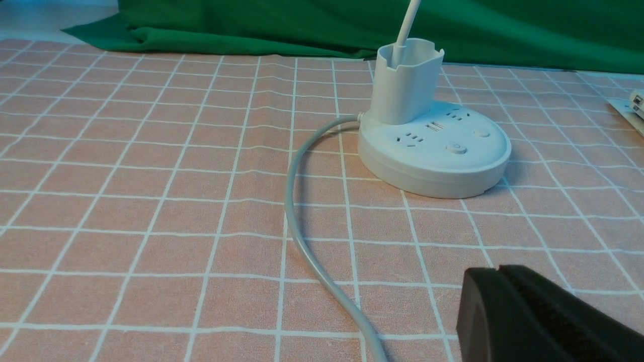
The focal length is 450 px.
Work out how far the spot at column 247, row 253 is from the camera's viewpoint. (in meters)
Around 0.308 m.
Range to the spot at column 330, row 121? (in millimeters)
Around 467 mm.
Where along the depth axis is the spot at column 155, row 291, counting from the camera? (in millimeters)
Around 279 mm.
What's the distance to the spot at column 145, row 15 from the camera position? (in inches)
Around 22.9 in.
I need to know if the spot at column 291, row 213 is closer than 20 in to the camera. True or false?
True.
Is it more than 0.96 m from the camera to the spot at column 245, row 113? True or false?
False.
